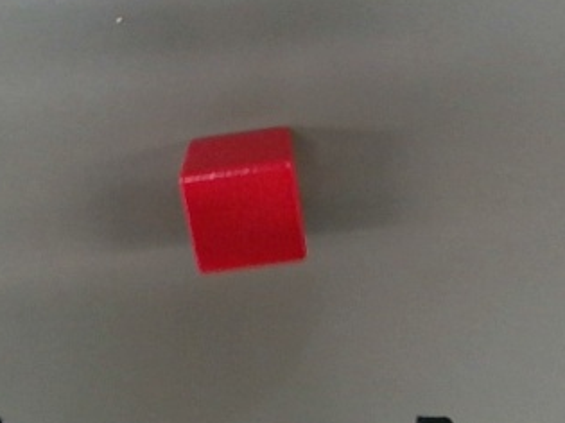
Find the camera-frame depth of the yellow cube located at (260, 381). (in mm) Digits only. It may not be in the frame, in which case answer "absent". absent
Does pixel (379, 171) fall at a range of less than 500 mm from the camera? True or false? true
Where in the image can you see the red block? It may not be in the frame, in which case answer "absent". (244, 201)
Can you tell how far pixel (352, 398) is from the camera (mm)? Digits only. 406
